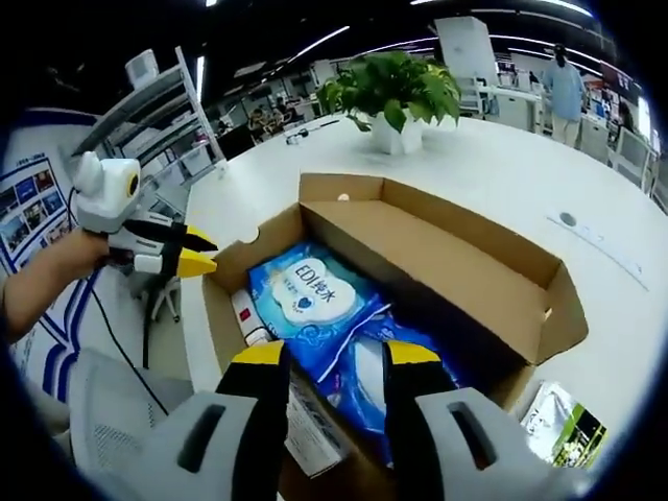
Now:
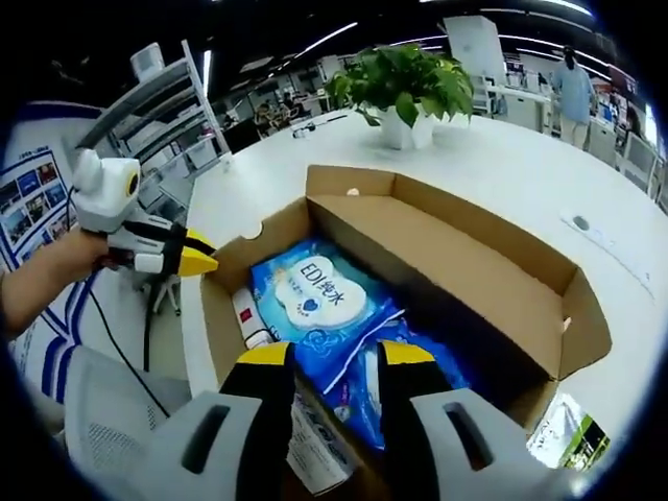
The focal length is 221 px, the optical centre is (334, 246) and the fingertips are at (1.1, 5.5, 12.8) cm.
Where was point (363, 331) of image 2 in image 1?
[352, 324]
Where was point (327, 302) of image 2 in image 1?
[319, 299]
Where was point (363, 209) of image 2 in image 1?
[354, 213]
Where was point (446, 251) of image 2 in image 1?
[430, 251]
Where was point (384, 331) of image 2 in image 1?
[371, 324]
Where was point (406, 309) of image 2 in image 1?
[392, 303]
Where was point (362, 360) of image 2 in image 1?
[352, 350]
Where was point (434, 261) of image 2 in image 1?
[420, 261]
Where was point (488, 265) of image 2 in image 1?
[472, 263]
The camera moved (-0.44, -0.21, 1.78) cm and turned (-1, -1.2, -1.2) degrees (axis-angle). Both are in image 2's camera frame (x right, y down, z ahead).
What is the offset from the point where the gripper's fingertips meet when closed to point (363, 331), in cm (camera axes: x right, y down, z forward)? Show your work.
Match in image 1: (352, 324)
Lens distortion: small
Corrected for the turn = (352, 324) rotated by (1, 1.2, 1.2) degrees = (355, 320)
Shift in y = 320 - 331 = -11 px
Pixels from centre = 320 - 246 = 74 px
Depth = (focal length * move down - pixels from centre * move ahead) / shift = (221 * (-0.21) - 74 * 1.78) / (-11) = (-46.41 - 131.72) / (-11) = -178.13 / (-11) = 16.2 cm
Right of the camera: about 2.2 cm
Down from the camera: about 6.6 cm
Offset = (right, down, depth) - fingertips = (2.2, 6.6, 16.2) - (1.1, 5.5, 12.8) = (1.1, 1.1, 3.4) cm
Would the fingertips close on that exact spot? no
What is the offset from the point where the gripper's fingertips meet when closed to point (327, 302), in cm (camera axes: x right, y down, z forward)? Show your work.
Match in image 1: (319, 299)
Lens distortion: small
Corrected for the turn = (319, 299) rotated by (1, 1.2, 1.2) degrees = (323, 295)
Shift in y = 295 - 302 = -7 px, too small to triangulate
Depth by eye: about 19.6 cm
Right of the camera = (x - centre x) * depth / focal length = (327 - 334) * 19.6 / 221 = -0.6 cm
Down from the camera = (y - centre y) * depth / focal length = (302 - 246) * 19.6 / 221 = 5.0 cm
Offset = (right, down, depth) - fingertips = (-0.6, 5.0, 19.6) - (1.1, 5.5, 12.8) = (-1.7, -0.5, 6.8) cm
Would the fingertips close on that exact spot? no
